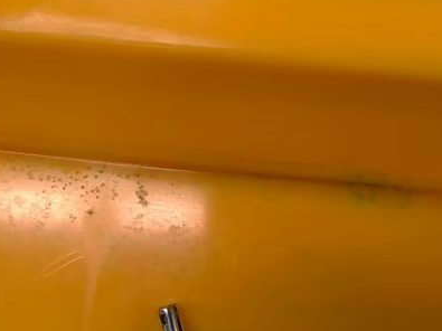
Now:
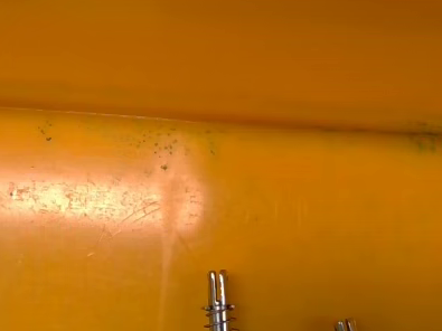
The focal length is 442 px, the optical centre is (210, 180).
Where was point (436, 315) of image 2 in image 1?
out of view
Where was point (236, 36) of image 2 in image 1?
[133, 100]
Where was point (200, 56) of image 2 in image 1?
[104, 114]
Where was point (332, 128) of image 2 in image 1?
[267, 175]
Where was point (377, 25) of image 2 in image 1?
[278, 98]
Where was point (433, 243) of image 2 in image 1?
[367, 301]
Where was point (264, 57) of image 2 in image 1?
[171, 118]
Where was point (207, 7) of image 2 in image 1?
[91, 75]
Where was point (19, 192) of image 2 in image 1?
out of view
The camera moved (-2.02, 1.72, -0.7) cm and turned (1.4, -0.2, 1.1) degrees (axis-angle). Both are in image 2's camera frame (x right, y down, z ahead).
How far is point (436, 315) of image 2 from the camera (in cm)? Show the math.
Match in image 1: out of view, so can't triangulate
Depth: about 12.1 cm
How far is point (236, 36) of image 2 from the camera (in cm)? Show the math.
Match in image 1: (133, 100)
Lens distortion: small
Corrected for the turn = (133, 100) rotated by (-1.4, 0.2, -1.1) degrees = (133, 113)
Parallax in x = 133 - 236 = -103 px
Pixels from centre = 133 - 210 = -77 px
Depth = (focal length * move right - pixels from centre * move ahead) / parallax = (442 * (-2.02) - (-77) * (-0.7)) / (-103) = (-892.84 - 53.9) / (-103) = -946.74 / (-103) = 9.2 cm
